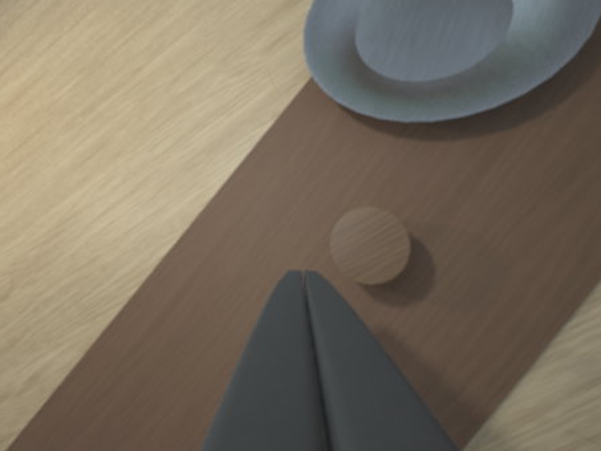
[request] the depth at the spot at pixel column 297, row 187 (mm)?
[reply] 210 millimetres from the camera.
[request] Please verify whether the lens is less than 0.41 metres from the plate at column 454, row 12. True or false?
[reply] True
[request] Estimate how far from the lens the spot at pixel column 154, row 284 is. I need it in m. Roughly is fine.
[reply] Maybe 0.23 metres.
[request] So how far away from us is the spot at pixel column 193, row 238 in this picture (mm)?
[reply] Estimated at 228 millimetres.
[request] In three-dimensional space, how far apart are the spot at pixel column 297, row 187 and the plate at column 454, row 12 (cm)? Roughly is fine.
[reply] Estimated: 16 centimetres.
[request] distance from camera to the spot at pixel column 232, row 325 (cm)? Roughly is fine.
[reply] Somewhere near 20 centimetres.
